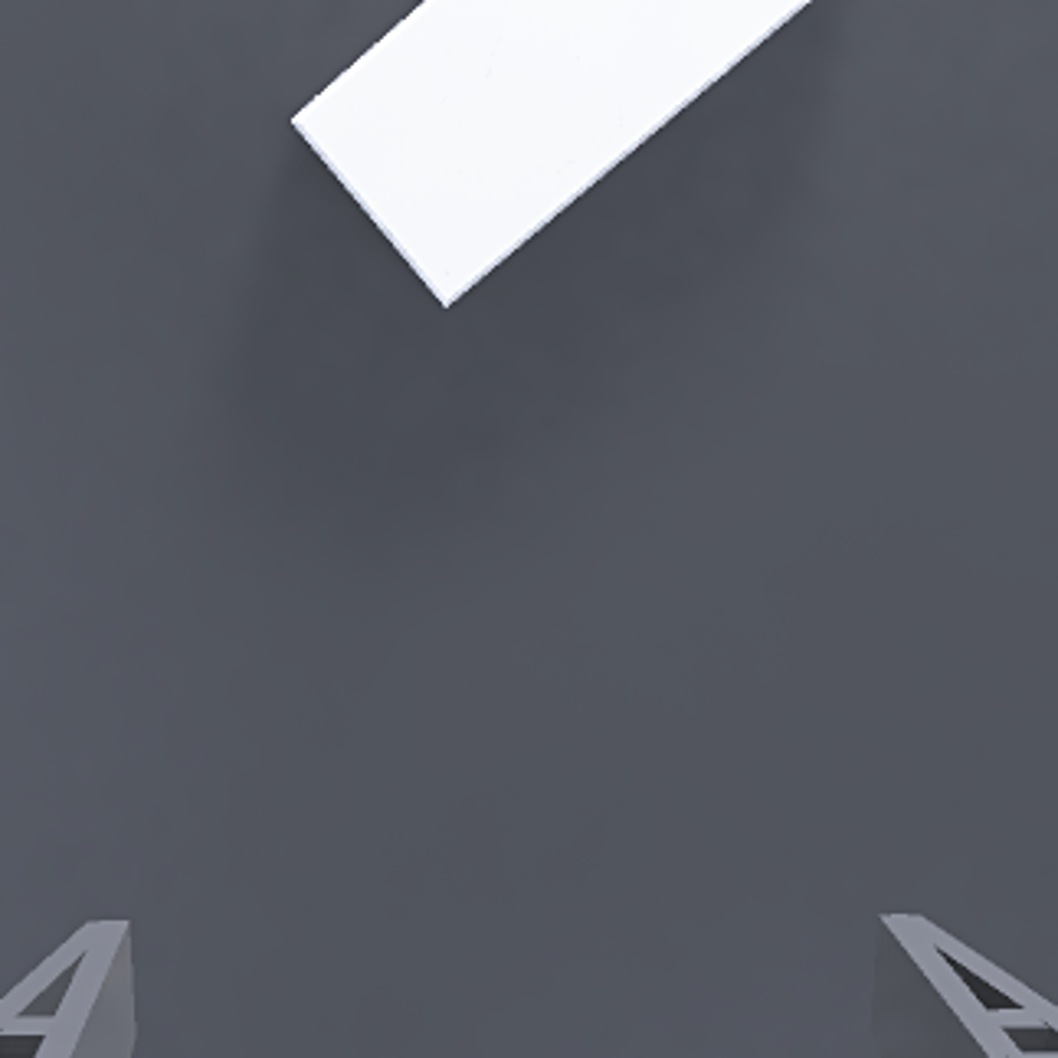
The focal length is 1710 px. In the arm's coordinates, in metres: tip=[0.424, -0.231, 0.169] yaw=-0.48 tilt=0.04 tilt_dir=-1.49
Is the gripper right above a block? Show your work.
Block: at (512, 113)
Going straight down, the gripper lands at: (422, 453)
Offset right in the image ≈ 0.017 m
Offset up in the image ≈ 0.078 m
Image right, in the arm's axes = (cos(yaw), sin(yaw)) = (cos(-0.48), sin(-0.48)) = (0.887, -0.462)
Image up, in the arm's axes = (-sin(yaw), cos(yaw)) = (0.462, 0.887)
Move = offset right * image right + offset up * image up = 0.017 * (0.887, -0.462) + 0.078 * (0.462, 0.887) = (0.051, 0.061) m
Target = tip + move = (0.424, -0.231) + (0.051, 0.061) = (0.475, -0.170) m
Length of the move = sqrt(0.051^2 + 0.061^2) = 0.080 m
Lined up (within 0.02 m)? 0.080 >= 0.02, so no
